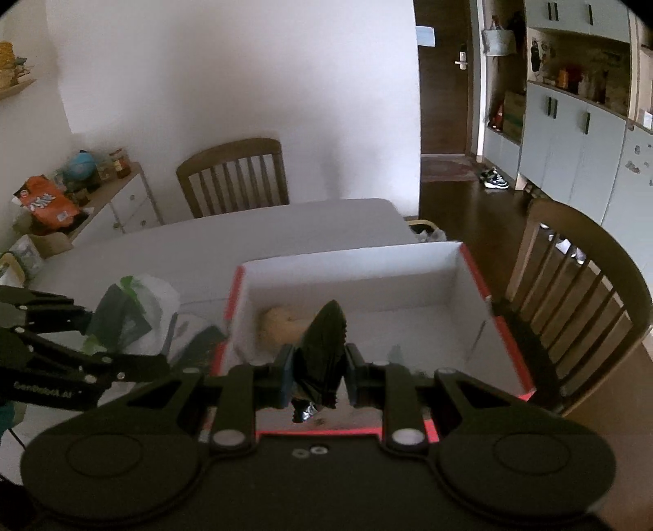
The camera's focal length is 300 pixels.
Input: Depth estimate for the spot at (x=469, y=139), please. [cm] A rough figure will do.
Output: Somewhere near 261 cm.
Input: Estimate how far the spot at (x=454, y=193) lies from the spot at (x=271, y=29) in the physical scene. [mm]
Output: roughly 1889 mm
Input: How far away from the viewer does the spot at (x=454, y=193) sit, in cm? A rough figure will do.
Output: I'd say 223 cm.
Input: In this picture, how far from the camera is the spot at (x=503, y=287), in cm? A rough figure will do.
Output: I'd estimate 144 cm.
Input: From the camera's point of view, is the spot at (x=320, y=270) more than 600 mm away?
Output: nope
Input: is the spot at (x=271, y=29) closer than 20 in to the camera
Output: nope
